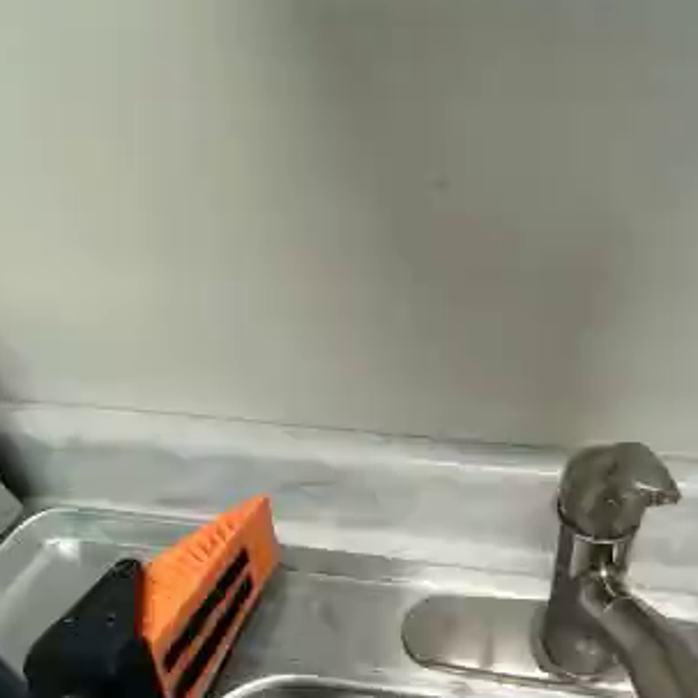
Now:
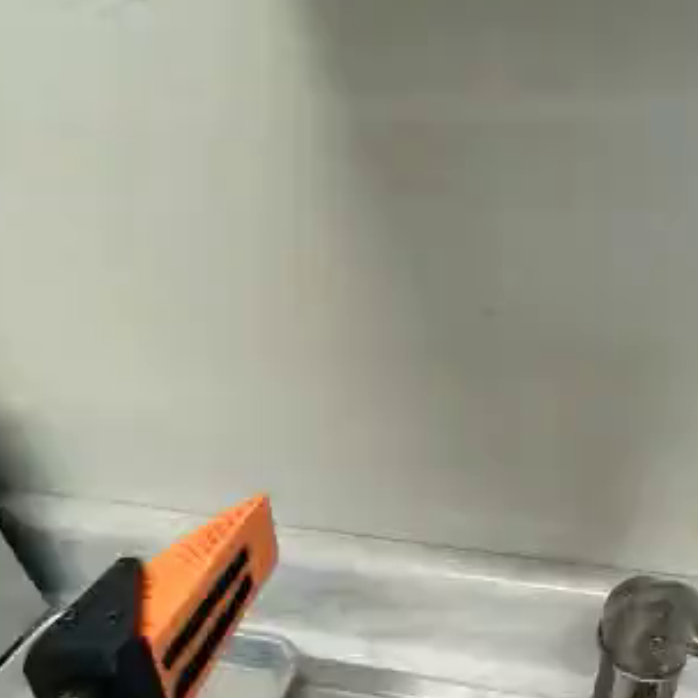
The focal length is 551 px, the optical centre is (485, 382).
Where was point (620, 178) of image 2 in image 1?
[574, 14]
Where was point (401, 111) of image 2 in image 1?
out of view
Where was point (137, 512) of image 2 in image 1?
[102, 414]
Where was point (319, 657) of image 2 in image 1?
[294, 545]
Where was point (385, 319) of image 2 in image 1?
[331, 192]
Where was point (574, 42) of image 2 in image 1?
out of view
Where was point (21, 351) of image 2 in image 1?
out of view
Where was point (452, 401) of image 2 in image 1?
[409, 283]
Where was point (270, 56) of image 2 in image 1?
out of view
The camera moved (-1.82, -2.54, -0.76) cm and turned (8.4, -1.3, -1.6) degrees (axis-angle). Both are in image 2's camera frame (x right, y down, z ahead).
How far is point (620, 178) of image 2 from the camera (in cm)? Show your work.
Match in image 1: (574, 14)
Lens distortion: small
Corrected for the turn = (574, 14) rotated by (-8.4, 1.3, 1.6) degrees = (588, 122)
Disparity in y = 122 − 178 = -56 px
Pixels from centre = 122 − 382 = -260 px
Depth = (focal length × move down − pixels from centre × move ahead) / disparity = (551 × (-2.54) − (-260) × (-0.76)) / (-56) = (-1399.54 − 197.6) / (-56) = -1597.14 / (-56) = 28.5 cm
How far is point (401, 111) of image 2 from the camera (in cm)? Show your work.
Match in image 1: out of view, so can't triangulate
Depth by eye ≈ 28.3 cm
